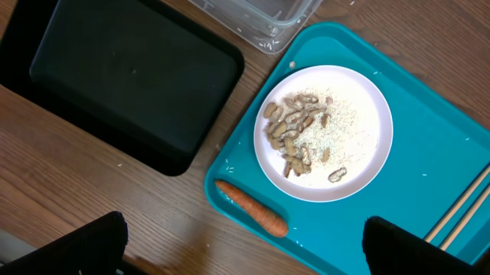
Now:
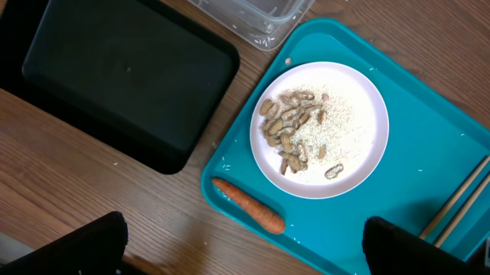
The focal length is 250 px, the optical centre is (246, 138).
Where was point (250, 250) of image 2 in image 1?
[253, 253]
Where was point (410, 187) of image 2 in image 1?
[414, 191]
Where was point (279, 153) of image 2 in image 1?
[283, 156]
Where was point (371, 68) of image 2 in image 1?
[375, 72]
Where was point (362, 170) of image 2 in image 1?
[366, 174]
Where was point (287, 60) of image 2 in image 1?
[291, 64]
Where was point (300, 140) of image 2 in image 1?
[304, 144]
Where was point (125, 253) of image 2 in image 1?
[127, 254]
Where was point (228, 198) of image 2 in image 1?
[231, 201]
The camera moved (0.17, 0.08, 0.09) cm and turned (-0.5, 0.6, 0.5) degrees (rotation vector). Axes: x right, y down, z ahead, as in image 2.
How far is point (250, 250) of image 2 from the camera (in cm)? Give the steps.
Match in image 1: (253, 253)
Lens distortion: small
Corrected for the turn = (253, 253) rotated by (0.5, -0.6, -0.5) degrees = (251, 250)
Shift in x = 251 - 250 = 1 px, too small to triangulate
Depth: about 38.9 cm
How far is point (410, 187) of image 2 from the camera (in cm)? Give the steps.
Match in image 1: (414, 191)
Lens distortion: small
Corrected for the turn = (414, 191) rotated by (0.5, -0.6, -0.5) degrees = (410, 187)
Shift in x = 410 - 410 = 0 px, too small to triangulate
Depth: about 37.0 cm
